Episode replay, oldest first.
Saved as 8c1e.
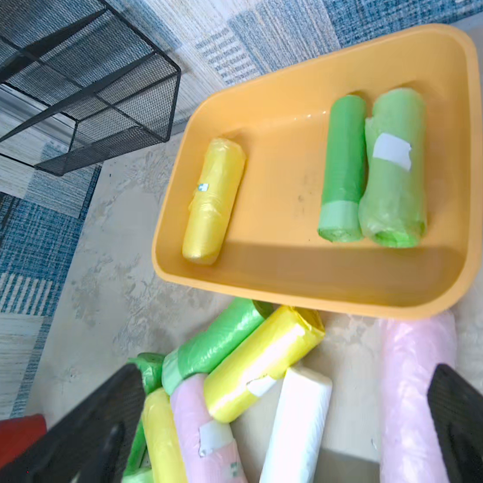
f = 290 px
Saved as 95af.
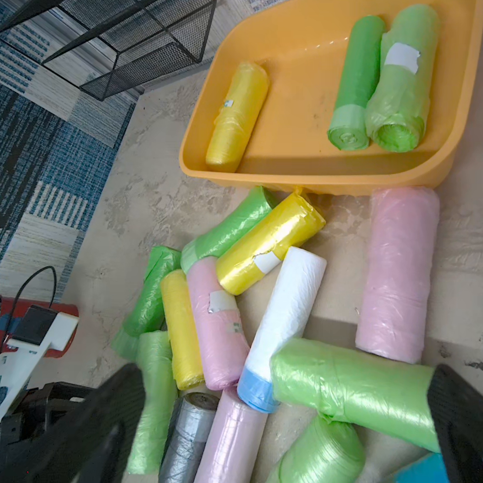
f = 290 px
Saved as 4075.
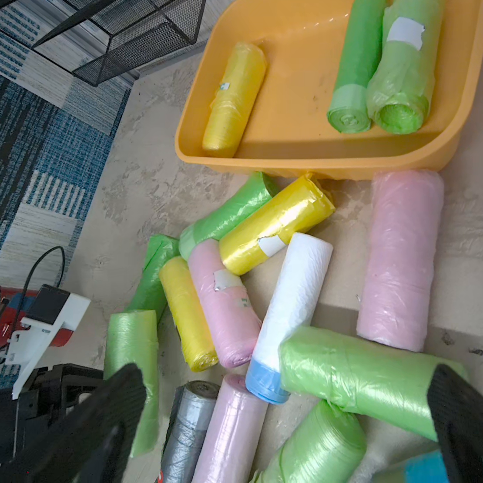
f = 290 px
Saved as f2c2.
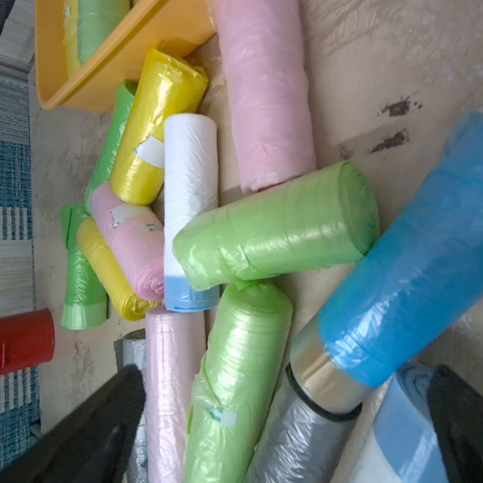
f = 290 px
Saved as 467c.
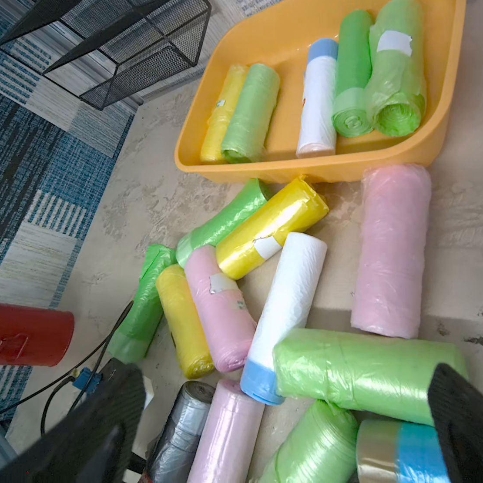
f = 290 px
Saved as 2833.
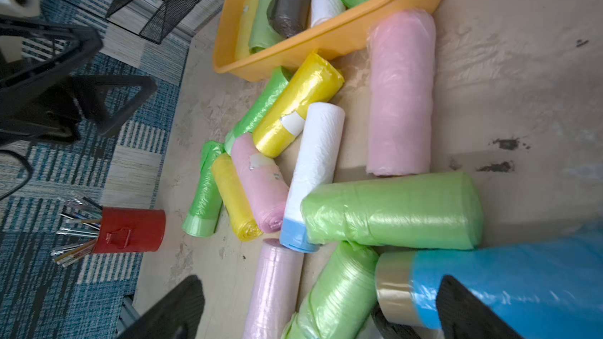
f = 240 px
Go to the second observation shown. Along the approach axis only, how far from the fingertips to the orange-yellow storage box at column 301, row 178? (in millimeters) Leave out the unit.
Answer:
211
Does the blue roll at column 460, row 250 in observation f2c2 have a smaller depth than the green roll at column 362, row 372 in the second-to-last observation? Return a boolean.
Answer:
True
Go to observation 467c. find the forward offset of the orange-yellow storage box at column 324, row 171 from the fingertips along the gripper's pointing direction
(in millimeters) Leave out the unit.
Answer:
214
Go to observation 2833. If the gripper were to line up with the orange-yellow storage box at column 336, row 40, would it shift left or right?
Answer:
right
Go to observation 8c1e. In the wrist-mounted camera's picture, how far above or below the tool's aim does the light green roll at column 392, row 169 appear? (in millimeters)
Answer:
up by 10
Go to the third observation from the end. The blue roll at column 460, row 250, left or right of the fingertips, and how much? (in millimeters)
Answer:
right by 69
